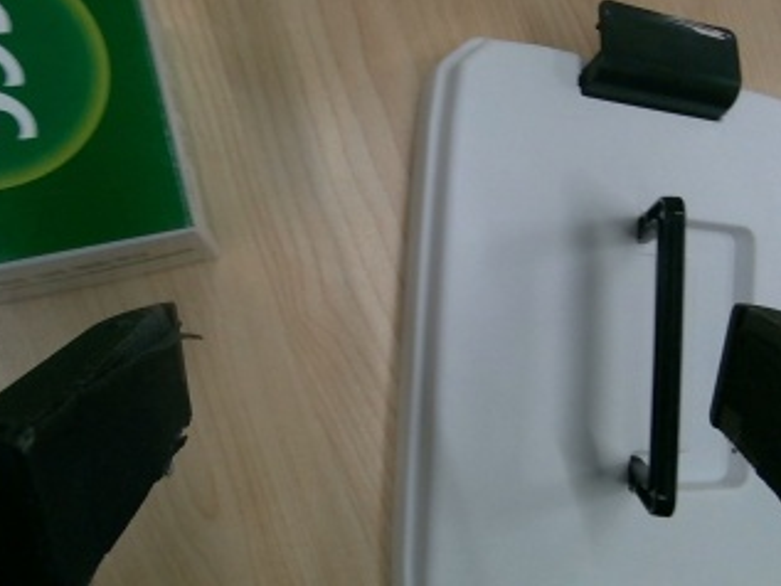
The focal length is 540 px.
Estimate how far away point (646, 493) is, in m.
0.178
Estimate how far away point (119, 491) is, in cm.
7.0
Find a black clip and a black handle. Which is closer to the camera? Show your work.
Black clip: at (659, 57), depth ≈ 20.5 cm
Black handle: at (661, 353), depth ≈ 17.2 cm
Comparison: 17.2 < 20.5
Closer to the camera: black handle
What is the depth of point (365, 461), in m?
0.208
